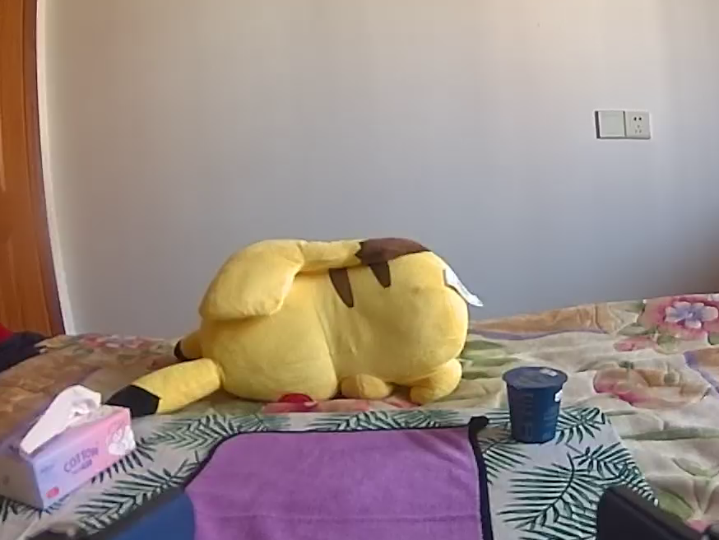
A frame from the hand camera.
If the dark blue cup and the yellow plush got mixed up and traded places, where would the dark blue cup sit relative to the yellow plush afterward, left or right?
a: left
b: right
a

To push the dark blue cup off the nearer of the photo's left and right edges, which side of it do I poke, left or right?
a: left
b: right
a

Pushed sideways the long way to the frame's border, which border does the tissue box at (35,479) hit, right or left?
a: right
b: left
a

